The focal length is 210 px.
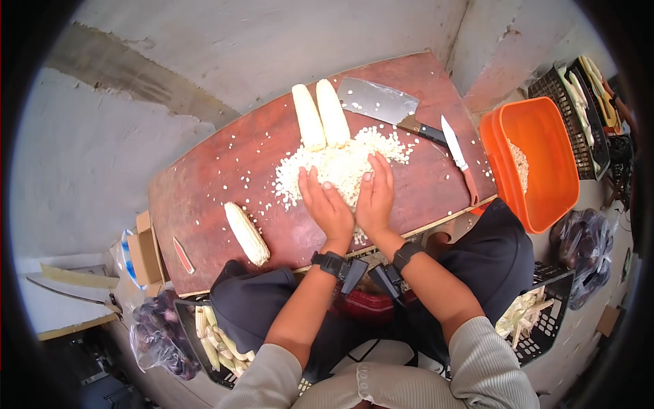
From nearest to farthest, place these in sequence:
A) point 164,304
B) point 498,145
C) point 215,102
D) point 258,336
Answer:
1. point 258,336
2. point 498,145
3. point 215,102
4. point 164,304

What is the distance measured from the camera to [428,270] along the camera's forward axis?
28.2cm

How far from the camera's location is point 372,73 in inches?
16.23

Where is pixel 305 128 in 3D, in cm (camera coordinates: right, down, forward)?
(-4.4, -15.8, 40.3)

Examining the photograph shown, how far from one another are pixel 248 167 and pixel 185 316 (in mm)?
668

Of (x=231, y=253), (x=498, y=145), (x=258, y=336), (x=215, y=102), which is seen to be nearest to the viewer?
(x=258, y=336)

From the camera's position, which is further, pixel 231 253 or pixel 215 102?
pixel 231 253

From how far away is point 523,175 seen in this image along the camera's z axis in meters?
0.484

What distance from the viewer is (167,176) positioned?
50.1 cm

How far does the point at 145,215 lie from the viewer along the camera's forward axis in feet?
2.191

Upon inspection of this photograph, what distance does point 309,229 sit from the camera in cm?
44.3

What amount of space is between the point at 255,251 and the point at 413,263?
0.306m

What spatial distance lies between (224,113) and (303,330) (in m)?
0.519

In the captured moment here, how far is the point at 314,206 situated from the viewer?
0.371m

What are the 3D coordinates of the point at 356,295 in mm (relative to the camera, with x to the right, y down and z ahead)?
(80, 245, 528)

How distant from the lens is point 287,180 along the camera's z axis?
43.7cm

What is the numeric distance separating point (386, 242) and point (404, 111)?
28.2cm

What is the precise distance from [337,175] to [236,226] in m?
0.240

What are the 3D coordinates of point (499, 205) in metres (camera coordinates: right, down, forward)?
(0.338, -0.001, 0.306)

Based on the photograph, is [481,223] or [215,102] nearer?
[481,223]

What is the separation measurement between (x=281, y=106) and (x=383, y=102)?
233mm

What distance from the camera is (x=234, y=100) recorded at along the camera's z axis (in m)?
0.426

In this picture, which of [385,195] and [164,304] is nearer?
[385,195]
